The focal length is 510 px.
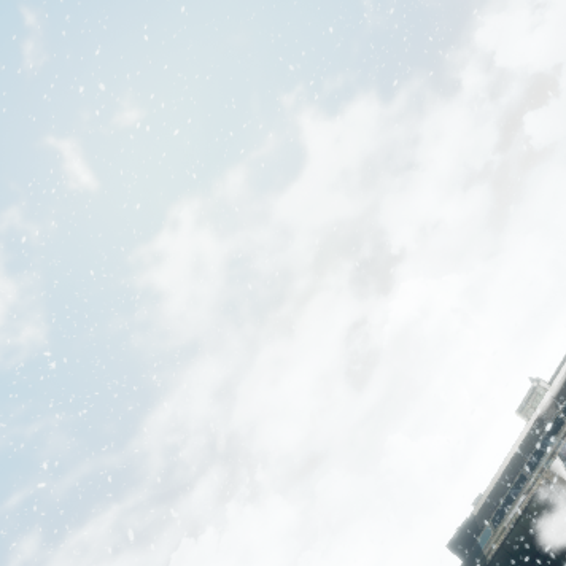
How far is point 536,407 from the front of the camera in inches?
1127

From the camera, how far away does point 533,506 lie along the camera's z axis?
83.1ft

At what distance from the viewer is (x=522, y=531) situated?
25.8 m

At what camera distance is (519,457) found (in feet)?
91.7

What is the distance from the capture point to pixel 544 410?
2715cm

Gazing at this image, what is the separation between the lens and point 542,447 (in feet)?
103

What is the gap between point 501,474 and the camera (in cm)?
2896

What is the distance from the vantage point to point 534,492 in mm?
25246

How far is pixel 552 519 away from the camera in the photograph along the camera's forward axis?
24882 millimetres
